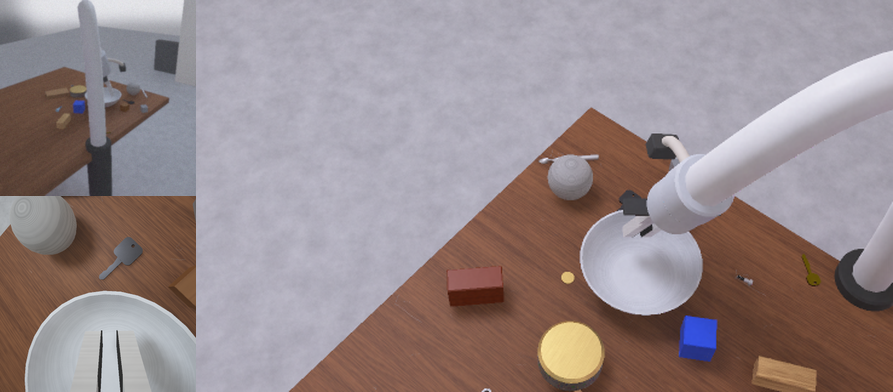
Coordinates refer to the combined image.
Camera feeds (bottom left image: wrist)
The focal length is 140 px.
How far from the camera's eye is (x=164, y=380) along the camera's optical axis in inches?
5.83

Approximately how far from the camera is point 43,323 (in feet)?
0.465

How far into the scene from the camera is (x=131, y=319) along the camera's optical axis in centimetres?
15.2

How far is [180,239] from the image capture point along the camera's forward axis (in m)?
0.145

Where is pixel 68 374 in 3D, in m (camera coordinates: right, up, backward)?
(-0.033, -0.092, -0.174)

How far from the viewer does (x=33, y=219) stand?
12.2 centimetres

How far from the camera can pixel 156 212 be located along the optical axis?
0.494 ft

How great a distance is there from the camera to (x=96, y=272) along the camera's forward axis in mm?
173

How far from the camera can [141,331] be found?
154 millimetres

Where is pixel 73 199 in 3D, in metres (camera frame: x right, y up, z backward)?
(-0.032, 0.127, -0.178)

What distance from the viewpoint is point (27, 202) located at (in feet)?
0.394

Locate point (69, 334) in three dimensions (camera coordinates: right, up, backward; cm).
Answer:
(-3.2, -4.5, -16.7)
